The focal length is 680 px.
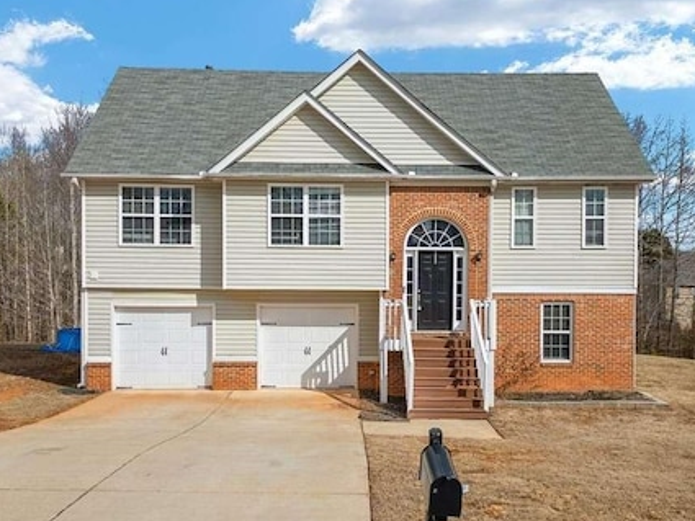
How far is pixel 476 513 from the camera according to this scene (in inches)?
259

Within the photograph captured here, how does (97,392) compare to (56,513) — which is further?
(97,392)

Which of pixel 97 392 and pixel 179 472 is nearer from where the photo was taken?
pixel 179 472

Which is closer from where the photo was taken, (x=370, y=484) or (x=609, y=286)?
(x=370, y=484)

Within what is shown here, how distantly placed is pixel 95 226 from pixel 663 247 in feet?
106

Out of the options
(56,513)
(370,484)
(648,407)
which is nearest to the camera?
(56,513)

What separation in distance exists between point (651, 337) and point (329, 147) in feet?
88.4

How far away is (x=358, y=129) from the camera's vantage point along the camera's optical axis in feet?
55.3

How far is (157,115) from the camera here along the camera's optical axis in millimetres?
18105

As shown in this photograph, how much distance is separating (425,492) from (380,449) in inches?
228

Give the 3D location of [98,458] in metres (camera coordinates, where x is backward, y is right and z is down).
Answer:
(-9.11, -3.34, 2.67)

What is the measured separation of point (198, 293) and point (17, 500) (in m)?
9.37

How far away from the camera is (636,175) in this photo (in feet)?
52.8

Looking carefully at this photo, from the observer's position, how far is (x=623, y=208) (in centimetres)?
1642

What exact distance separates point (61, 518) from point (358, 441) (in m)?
4.98

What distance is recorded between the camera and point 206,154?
16709 millimetres

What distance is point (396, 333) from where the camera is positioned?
51.8 ft

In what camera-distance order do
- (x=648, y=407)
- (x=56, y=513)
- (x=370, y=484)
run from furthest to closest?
(x=648, y=407)
(x=370, y=484)
(x=56, y=513)

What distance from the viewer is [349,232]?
15875 mm

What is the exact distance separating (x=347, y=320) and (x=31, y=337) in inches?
876

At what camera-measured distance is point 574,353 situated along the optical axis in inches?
642

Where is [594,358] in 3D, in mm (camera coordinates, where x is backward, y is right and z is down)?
(-16255, 6003, 2383)

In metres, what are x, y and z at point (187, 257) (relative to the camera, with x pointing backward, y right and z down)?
(-16.15, -3.79, -0.07)
